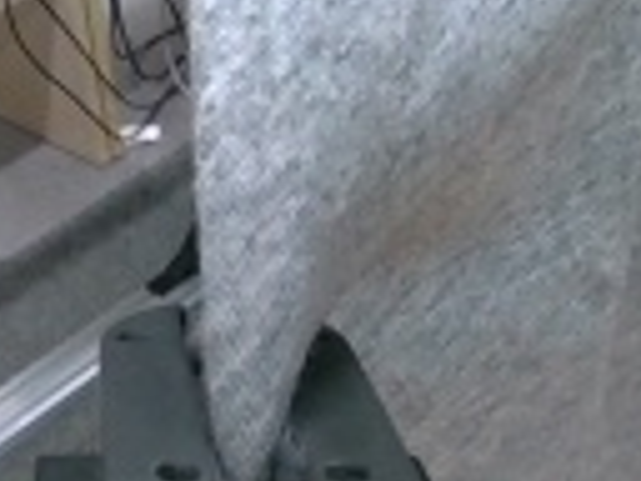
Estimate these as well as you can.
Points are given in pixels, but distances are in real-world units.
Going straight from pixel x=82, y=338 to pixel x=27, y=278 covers 16.1 cm.
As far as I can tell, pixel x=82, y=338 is 141.2 cm from the camera.
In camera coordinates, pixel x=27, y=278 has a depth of 151.1 cm.
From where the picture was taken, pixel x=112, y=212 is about 163.4 cm away.
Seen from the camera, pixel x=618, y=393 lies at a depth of 18.1 cm.
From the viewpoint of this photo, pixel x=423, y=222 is 11.9 cm away.
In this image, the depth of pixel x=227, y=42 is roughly 8.6 cm.
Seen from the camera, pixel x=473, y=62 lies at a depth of 10.3 cm.
